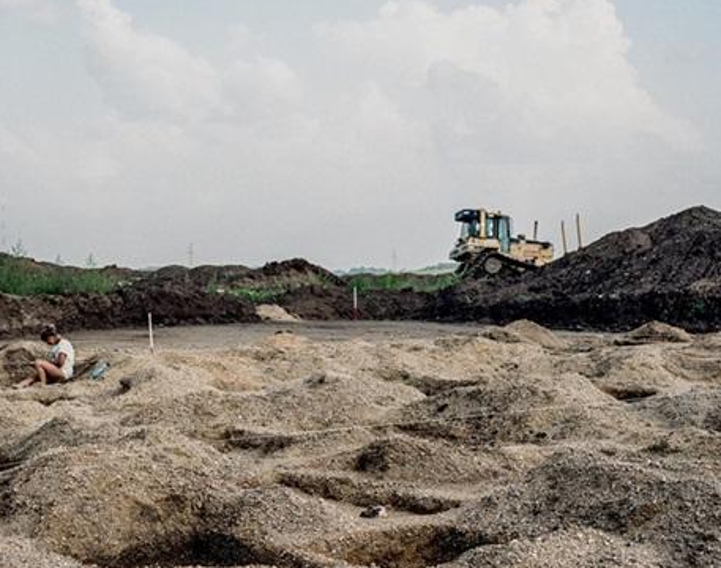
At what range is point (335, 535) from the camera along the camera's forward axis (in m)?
6.46

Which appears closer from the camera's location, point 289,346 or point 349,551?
point 349,551

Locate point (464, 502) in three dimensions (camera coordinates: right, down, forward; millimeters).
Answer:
(647, 1362, 7361)

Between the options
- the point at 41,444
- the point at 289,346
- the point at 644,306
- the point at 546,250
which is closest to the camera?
the point at 41,444

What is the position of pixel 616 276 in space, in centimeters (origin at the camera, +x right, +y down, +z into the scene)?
(634, -16, 2995)

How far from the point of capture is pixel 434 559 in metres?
6.45

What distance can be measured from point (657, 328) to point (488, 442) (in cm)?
1211

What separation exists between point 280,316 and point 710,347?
1383 centimetres

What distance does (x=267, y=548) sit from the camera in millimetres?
6314

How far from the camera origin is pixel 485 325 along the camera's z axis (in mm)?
27137

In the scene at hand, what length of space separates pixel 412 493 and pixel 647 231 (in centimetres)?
2800

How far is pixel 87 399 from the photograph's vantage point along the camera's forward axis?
1217 centimetres

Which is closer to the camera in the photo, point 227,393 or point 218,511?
point 218,511

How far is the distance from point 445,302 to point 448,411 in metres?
20.1

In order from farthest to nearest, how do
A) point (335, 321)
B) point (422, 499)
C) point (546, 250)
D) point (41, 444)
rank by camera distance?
point (546, 250)
point (335, 321)
point (41, 444)
point (422, 499)

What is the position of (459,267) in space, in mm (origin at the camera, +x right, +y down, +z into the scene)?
(2943, -480, 35521)

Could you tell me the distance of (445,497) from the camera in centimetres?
746

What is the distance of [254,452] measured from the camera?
30.3 feet

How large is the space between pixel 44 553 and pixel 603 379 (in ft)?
26.5

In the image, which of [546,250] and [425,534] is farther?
[546,250]

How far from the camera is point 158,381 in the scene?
12.5 metres

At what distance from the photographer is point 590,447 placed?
8.92 metres

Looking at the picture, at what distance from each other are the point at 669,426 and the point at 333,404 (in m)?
3.01
